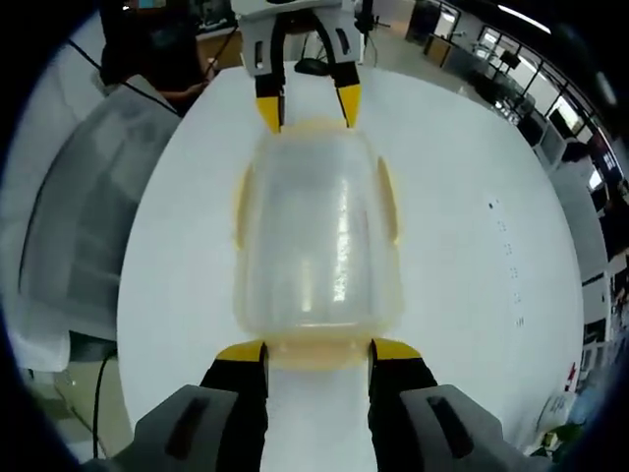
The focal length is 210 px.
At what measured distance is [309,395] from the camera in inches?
6.56

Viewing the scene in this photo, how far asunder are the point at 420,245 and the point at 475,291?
0.352ft

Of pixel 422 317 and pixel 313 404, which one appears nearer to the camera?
pixel 313 404

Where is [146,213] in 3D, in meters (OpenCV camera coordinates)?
(-0.251, -0.041, 0.229)

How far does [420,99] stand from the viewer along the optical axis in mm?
390

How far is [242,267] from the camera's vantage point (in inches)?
8.01

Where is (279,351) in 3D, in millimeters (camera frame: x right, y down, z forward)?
(-22, 65, 109)

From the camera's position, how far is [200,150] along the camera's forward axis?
27.4 centimetres

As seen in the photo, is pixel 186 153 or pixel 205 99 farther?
pixel 205 99

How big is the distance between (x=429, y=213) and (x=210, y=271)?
284 mm

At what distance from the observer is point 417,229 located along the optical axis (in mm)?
243

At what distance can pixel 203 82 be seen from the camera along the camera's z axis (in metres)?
0.601

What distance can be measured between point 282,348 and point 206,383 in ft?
0.182

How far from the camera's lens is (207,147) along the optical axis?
0.278m

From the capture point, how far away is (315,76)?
15.33 inches

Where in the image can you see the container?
(316, 231)

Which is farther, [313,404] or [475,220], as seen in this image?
[475,220]

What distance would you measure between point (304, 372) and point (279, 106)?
0.827 ft
